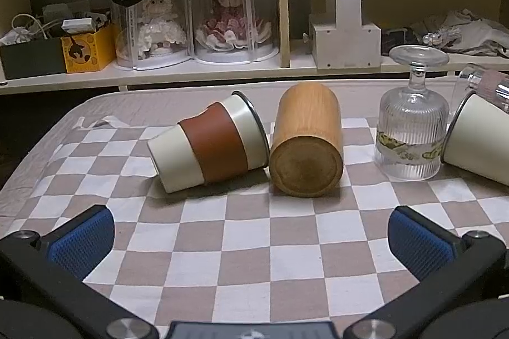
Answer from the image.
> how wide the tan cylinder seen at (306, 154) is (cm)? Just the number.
6.4
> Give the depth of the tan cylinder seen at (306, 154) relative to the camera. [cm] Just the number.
36.2
